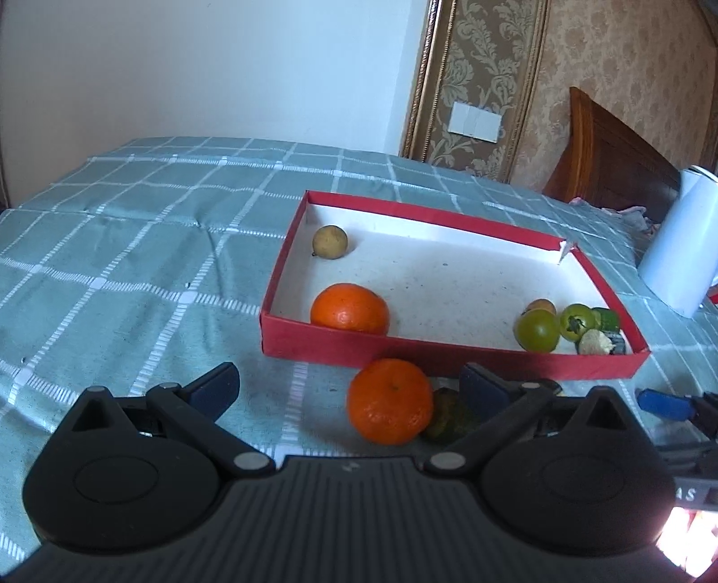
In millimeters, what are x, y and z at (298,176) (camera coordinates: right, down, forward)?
(-73, -153, 458)

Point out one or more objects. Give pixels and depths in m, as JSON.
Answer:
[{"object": "orange", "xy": [349, 307], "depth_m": 0.181}]

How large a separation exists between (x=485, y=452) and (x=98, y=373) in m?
0.202

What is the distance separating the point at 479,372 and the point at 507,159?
100.8 centimetres

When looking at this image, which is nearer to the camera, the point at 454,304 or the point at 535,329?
the point at 535,329

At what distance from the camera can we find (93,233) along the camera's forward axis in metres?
0.267

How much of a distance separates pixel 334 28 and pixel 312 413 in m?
0.869

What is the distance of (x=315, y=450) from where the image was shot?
148mm

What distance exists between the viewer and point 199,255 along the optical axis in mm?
265

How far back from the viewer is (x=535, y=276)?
0.325 meters

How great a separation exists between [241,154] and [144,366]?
43.6 centimetres

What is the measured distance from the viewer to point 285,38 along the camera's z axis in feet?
2.149

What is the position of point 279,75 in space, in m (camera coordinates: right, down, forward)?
(-0.177, -0.524, 0.712)

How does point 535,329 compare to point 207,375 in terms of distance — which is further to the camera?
point 535,329

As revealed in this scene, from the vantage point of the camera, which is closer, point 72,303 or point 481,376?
point 481,376

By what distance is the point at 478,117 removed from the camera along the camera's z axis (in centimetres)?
81.3

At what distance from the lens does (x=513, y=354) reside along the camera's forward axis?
0.180 m

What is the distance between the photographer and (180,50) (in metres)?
0.599
